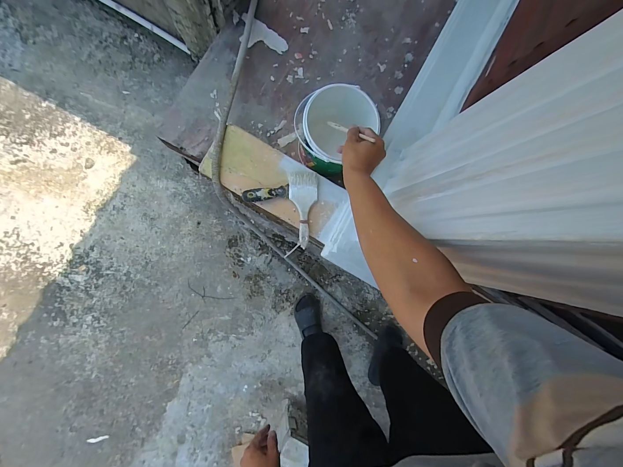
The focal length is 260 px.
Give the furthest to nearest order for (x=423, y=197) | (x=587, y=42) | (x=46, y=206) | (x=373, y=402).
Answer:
(x=373, y=402) > (x=46, y=206) > (x=423, y=197) > (x=587, y=42)

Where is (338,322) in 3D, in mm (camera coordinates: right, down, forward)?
(124, 407, 1201)

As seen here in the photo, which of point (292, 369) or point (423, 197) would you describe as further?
point (292, 369)

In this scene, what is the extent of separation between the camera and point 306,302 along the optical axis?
1136 millimetres

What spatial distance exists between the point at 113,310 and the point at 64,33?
3.821 ft

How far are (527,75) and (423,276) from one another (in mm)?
322

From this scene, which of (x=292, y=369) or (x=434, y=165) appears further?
(x=292, y=369)

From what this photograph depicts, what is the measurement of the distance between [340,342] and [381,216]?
3.206ft

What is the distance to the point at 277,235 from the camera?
116.0cm

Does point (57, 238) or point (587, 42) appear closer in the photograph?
point (587, 42)

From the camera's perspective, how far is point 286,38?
0.789m

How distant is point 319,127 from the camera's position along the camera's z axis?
70.6cm

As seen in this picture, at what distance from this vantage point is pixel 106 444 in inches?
41.38

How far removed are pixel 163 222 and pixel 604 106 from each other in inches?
48.33

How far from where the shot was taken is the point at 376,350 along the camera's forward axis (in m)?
1.202

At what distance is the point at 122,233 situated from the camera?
3.497 ft

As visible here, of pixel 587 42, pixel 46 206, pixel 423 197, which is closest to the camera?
pixel 587 42

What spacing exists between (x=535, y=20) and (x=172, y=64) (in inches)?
48.64

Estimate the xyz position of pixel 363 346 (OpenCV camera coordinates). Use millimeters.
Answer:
(241, 520, 1210)

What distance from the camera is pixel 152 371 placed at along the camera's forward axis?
3.559 feet

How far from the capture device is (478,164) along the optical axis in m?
0.369

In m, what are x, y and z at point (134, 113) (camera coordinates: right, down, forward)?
(-0.743, -0.501, 1.097)

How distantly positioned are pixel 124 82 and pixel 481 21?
1.327 metres
